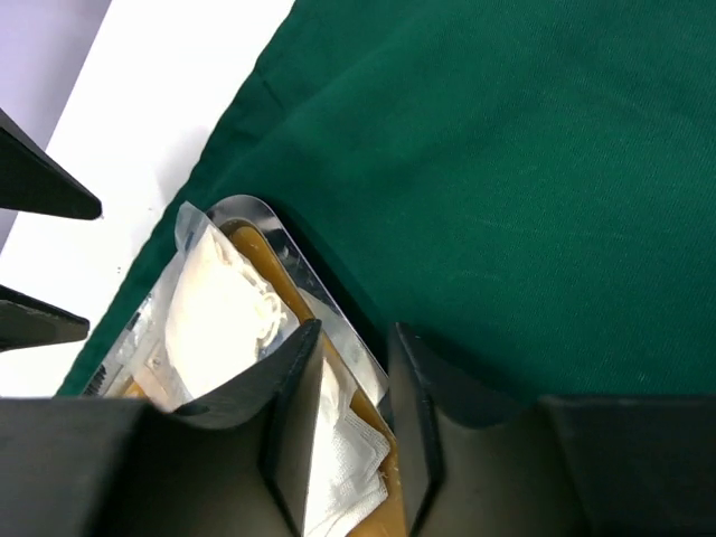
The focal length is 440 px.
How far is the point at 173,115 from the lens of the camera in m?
0.27

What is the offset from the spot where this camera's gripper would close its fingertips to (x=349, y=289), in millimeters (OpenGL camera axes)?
(0, 10, -29)

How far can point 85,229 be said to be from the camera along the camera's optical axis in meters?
0.33

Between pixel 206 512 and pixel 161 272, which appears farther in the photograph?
pixel 161 272

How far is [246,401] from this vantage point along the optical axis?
3.10 inches

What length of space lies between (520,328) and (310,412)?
2.77 inches

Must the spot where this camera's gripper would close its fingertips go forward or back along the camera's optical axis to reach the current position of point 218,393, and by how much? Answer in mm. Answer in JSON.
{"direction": "back", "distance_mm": 65}

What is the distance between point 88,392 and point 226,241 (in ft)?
0.49

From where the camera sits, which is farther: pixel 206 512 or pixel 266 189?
pixel 266 189

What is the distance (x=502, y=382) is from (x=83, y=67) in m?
0.41

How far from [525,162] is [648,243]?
0.04 meters

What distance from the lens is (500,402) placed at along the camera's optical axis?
3.04 inches

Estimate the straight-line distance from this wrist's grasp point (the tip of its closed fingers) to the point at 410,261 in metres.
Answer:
0.03

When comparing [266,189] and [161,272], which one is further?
[161,272]

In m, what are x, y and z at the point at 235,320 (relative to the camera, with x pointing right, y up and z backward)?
(-0.050, -0.022, -0.182)

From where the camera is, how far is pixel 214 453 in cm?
4.6

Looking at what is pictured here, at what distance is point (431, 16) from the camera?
0.16m

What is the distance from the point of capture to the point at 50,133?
1.314 ft

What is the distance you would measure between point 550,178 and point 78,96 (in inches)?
15.23

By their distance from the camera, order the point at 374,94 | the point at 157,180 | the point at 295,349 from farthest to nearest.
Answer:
the point at 157,180 → the point at 374,94 → the point at 295,349

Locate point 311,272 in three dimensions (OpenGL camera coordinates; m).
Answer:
(-0.017, -0.002, -0.173)

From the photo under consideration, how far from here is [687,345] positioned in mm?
113

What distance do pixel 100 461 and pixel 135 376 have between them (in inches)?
9.54

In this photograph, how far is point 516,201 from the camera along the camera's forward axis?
0.14 meters

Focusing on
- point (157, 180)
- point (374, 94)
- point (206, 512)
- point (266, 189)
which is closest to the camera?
point (206, 512)

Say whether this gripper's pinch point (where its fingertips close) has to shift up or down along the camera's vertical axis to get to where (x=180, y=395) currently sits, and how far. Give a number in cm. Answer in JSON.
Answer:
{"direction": "down", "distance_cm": 4.5}

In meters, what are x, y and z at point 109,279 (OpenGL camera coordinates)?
(-0.172, -0.008, -0.305)
